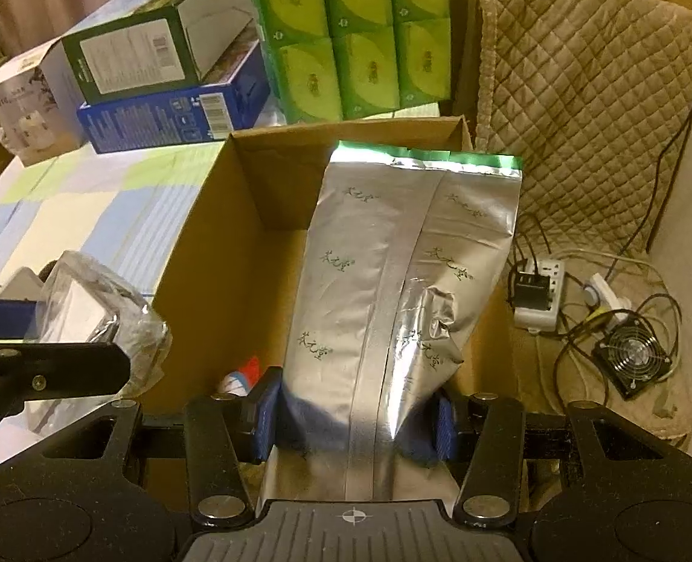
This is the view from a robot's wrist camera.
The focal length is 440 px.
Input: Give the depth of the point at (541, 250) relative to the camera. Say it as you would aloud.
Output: Seven hundred ninety-three millimetres.
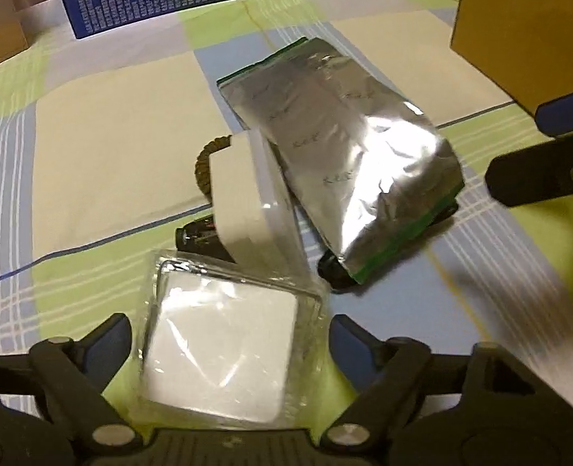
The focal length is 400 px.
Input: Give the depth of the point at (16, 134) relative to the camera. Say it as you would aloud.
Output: Two hundred sixty-two millimetres.
